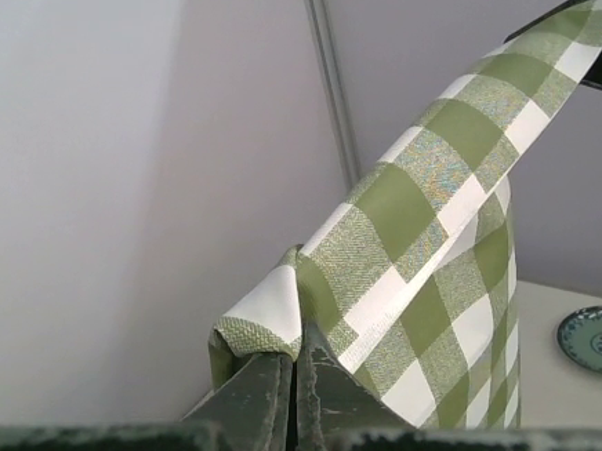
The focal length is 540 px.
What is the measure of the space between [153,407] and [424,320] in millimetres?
760

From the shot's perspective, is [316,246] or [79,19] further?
[79,19]

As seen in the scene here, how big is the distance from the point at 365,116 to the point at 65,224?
2.003 feet

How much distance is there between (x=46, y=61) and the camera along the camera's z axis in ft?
2.191

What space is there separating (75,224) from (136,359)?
0.779 ft

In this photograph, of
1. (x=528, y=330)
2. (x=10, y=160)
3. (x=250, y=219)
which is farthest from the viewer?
(x=250, y=219)

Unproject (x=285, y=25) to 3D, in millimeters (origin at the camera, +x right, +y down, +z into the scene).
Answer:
(-28, -351, 970)

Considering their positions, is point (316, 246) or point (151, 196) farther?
point (151, 196)

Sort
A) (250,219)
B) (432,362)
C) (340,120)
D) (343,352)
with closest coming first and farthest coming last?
(343,352) < (432,362) < (250,219) < (340,120)

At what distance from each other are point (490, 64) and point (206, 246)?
718mm

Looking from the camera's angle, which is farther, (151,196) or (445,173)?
(151,196)

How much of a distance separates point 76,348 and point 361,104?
0.681 metres

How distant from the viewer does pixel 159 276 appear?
83.8 centimetres

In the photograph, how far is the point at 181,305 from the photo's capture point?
0.879 meters

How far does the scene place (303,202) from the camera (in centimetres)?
107.7

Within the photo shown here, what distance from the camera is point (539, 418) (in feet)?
2.395

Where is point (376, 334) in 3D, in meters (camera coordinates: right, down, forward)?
(0.022, 0.032, 0.156)

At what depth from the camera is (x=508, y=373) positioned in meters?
0.267

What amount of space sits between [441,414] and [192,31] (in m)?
0.742

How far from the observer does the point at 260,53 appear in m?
0.934

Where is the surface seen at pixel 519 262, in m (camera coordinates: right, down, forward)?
(0.423, 0.072, 1.031)

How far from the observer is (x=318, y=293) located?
0.486 feet

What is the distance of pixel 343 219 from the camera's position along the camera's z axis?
0.531 feet
